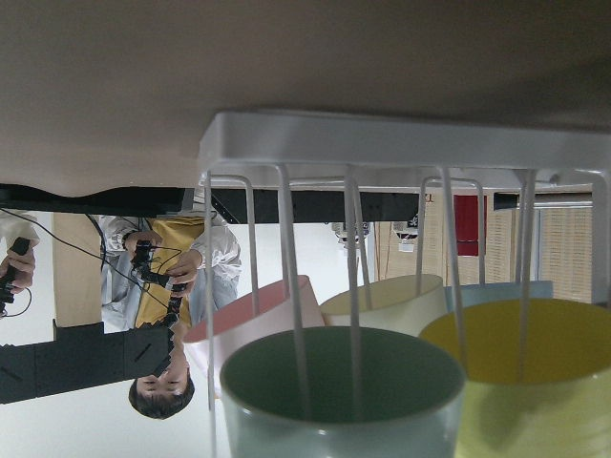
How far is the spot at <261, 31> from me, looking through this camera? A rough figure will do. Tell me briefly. From the viewpoint of this photo, the spot at <261, 31> is 7 centimeters away.
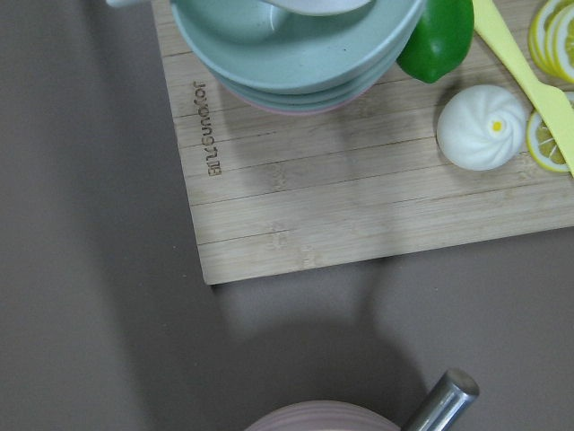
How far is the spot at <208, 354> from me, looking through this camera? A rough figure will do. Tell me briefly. From the viewpoint of this photo, the spot at <208, 354> is 35 centimeters away.
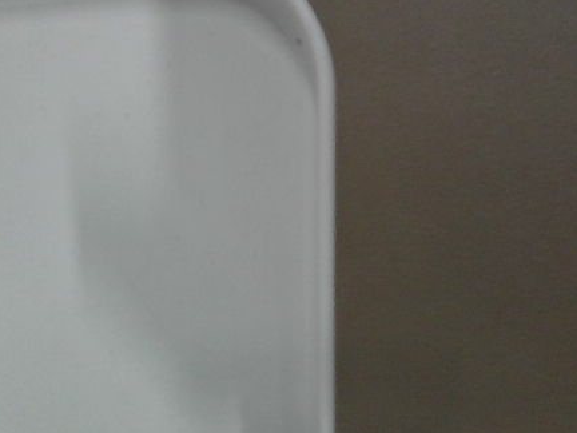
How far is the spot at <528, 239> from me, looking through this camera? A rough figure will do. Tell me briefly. From the viewpoint of this photo, the spot at <528, 239> is 22 centimeters away.
